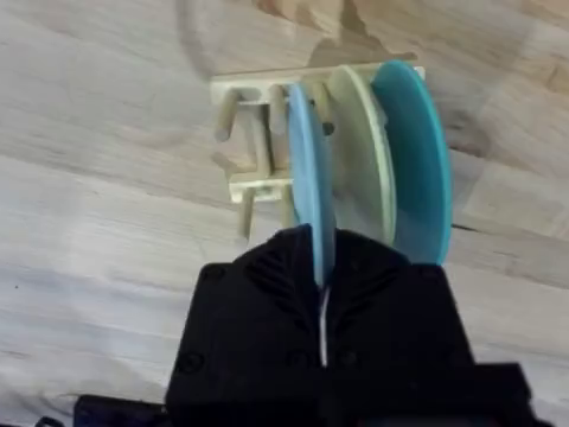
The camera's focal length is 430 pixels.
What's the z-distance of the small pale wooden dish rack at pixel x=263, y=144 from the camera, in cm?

28.6

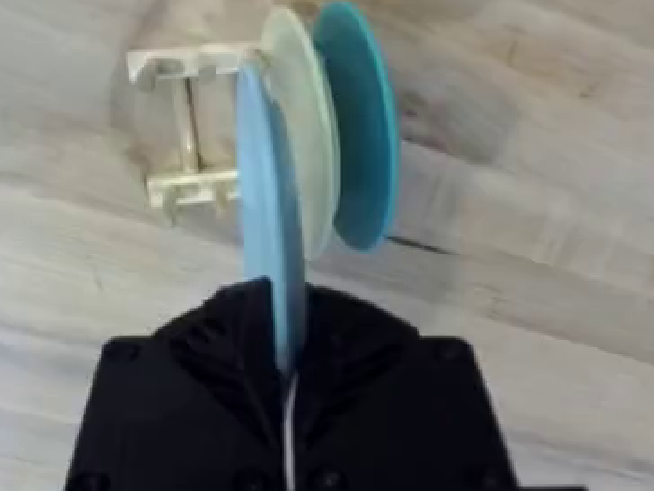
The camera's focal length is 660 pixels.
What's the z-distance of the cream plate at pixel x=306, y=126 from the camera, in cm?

27.6

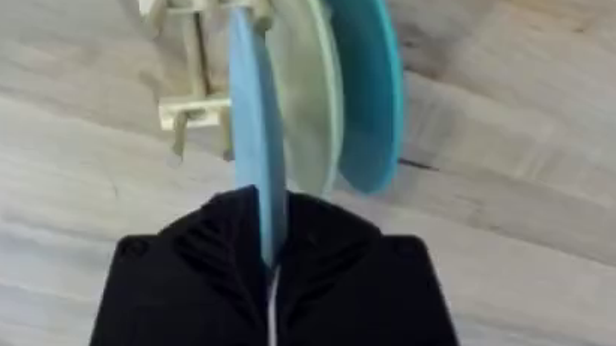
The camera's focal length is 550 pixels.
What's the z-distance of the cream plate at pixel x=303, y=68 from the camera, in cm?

24.0

